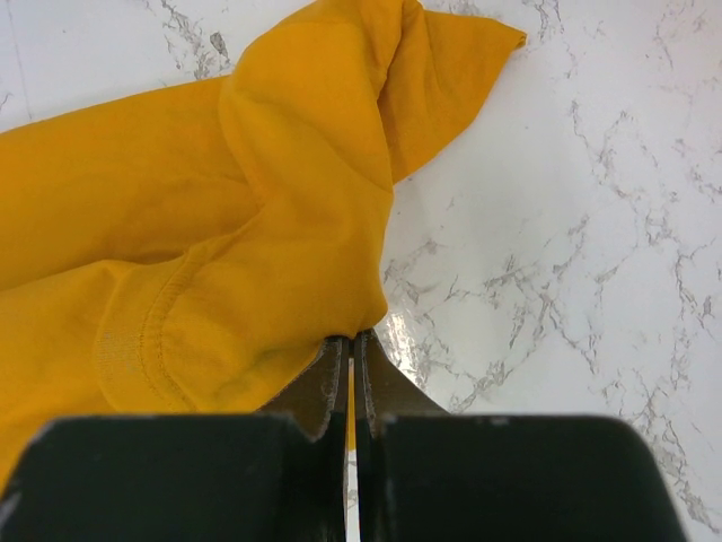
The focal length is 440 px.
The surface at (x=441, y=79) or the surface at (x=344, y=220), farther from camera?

The surface at (x=441, y=79).

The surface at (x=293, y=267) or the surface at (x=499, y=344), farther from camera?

The surface at (x=499, y=344).

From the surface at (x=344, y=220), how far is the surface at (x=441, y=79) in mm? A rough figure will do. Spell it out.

One hundred thirty millimetres.

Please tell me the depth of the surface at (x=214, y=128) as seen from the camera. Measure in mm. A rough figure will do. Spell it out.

Two hundred thirty-eight millimetres.

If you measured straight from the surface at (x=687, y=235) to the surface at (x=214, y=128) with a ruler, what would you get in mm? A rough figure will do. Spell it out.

Two hundred eighty-six millimetres.

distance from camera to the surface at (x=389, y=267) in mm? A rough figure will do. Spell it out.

Two hundred fifty-five millimetres.

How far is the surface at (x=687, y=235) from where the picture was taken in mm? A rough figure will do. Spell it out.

Two hundred sixty-seven millimetres.

